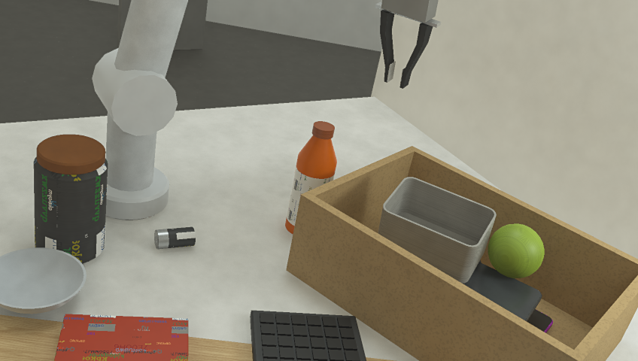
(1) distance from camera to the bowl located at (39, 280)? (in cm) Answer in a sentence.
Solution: In camera coordinates, the bowl located at (39, 280) has a depth of 85.0 centimetres.
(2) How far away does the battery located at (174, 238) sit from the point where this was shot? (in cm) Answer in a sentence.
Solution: The distance between the camera and the battery located at (174, 238) comes out to 94.8 centimetres.
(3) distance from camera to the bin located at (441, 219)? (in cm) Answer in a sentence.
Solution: The z-distance from the camera to the bin located at (441, 219) is 97.8 centimetres.
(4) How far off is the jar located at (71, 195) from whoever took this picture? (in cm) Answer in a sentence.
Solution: In camera coordinates, the jar located at (71, 195) has a depth of 83.7 centimetres.
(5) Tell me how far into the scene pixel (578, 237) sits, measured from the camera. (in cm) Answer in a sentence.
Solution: Relative to the camera, pixel (578, 237) sits at a depth of 94.8 centimetres.
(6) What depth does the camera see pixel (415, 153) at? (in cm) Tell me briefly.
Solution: The range from the camera to pixel (415, 153) is 107.9 centimetres.
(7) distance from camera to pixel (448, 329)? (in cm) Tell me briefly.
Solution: Pixel (448, 329) has a depth from the camera of 81.4 centimetres.
